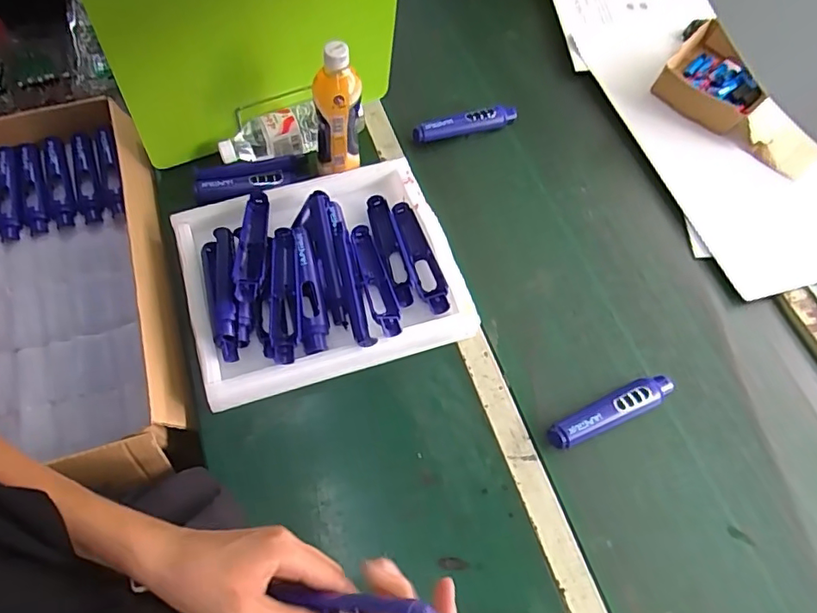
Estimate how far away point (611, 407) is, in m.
0.644
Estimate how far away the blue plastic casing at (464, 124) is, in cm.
85.2
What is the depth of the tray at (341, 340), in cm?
72.7
